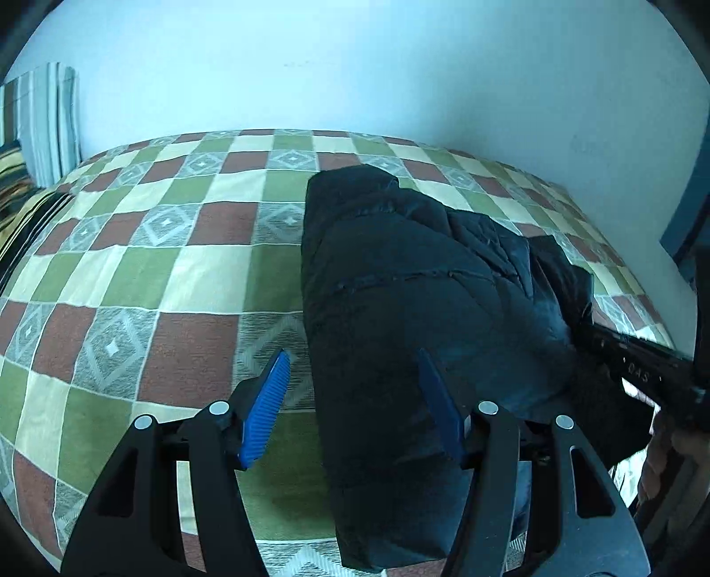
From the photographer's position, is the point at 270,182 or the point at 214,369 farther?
the point at 270,182

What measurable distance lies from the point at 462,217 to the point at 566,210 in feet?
2.584

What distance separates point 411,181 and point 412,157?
0.150 metres

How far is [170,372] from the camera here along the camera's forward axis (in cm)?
20.9

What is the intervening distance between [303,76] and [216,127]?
0.299 m

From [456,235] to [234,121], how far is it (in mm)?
757

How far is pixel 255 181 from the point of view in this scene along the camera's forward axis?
45.3cm

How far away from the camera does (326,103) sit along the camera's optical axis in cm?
65.5

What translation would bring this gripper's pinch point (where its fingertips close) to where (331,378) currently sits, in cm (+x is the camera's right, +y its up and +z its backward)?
(-1.3, -1.4, -0.9)

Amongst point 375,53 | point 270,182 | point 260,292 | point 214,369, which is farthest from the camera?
point 375,53

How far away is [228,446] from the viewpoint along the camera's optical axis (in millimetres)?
61

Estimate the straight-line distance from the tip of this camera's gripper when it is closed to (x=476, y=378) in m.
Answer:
0.068

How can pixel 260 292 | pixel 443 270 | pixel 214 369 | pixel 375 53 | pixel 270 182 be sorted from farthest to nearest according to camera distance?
pixel 375 53 → pixel 270 182 → pixel 260 292 → pixel 214 369 → pixel 443 270

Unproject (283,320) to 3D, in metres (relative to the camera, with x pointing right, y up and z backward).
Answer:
(-0.076, -0.035, -0.279)

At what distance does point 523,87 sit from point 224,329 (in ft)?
3.587

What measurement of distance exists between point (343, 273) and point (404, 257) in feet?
0.136

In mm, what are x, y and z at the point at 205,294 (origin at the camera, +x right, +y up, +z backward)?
(-171, -8, -279)

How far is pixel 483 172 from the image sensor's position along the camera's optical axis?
0.682m

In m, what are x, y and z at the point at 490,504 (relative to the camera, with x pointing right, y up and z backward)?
(0.028, -0.046, -0.039)

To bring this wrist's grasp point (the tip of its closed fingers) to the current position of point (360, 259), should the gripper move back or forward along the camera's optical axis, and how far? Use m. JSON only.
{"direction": "forward", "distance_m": 0.049}

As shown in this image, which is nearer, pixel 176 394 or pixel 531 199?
pixel 176 394

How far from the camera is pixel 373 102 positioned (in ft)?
2.191

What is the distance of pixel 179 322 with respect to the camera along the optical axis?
0.247 meters

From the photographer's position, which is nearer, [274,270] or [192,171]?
[274,270]

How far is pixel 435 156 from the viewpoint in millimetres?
676

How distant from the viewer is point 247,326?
0.872 ft

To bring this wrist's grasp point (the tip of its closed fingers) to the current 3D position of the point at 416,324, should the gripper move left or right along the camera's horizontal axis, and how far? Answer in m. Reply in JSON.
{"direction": "right", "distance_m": 0.033}
